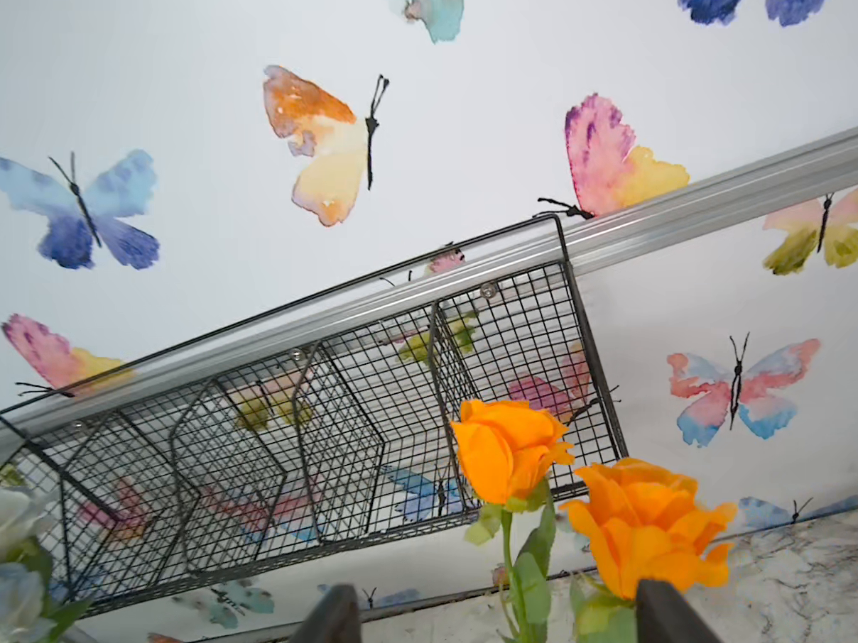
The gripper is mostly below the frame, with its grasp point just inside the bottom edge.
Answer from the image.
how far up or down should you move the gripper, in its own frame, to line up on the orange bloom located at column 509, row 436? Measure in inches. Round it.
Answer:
3 inches down.
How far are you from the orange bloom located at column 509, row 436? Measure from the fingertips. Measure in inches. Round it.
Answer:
7 inches.
